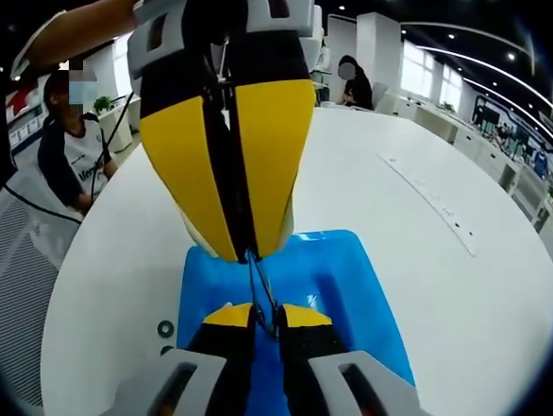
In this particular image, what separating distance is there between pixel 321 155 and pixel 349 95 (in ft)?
6.730

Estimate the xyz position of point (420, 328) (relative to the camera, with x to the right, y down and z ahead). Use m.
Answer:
(0.132, 0.106, 0.120)

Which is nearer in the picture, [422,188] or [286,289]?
[286,289]

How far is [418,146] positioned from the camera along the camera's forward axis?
1.578ft

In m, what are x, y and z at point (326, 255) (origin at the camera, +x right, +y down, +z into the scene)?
(0.040, 0.037, 0.151)

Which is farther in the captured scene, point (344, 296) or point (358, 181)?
point (358, 181)

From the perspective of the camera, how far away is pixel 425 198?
270 millimetres

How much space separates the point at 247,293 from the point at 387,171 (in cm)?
32.2

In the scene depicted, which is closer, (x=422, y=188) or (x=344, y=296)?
(x=344, y=296)

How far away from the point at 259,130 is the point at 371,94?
240.9 cm

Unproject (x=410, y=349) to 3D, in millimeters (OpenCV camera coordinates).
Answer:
(116, 117, 107)

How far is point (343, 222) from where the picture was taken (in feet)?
0.738

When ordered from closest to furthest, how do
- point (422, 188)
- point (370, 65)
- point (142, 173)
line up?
point (422, 188)
point (142, 173)
point (370, 65)

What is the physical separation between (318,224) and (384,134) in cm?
46.7

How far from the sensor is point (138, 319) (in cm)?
12.4

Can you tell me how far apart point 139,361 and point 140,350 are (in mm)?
11

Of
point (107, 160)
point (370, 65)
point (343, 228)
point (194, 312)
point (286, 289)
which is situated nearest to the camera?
point (194, 312)

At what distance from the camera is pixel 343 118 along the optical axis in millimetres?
610

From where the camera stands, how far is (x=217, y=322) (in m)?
0.078

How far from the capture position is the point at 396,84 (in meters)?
3.066

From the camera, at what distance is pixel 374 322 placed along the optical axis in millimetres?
100

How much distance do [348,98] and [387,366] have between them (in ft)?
7.782

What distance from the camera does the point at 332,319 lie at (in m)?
0.136
